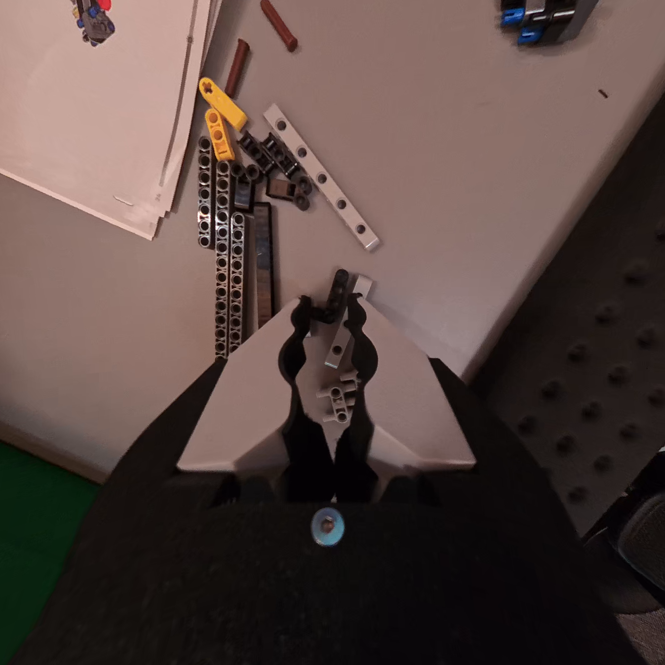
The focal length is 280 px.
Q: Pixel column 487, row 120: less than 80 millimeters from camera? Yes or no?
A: no
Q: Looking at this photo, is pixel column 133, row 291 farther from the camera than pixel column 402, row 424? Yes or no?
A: yes
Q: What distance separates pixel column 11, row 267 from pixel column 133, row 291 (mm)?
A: 77 millimeters
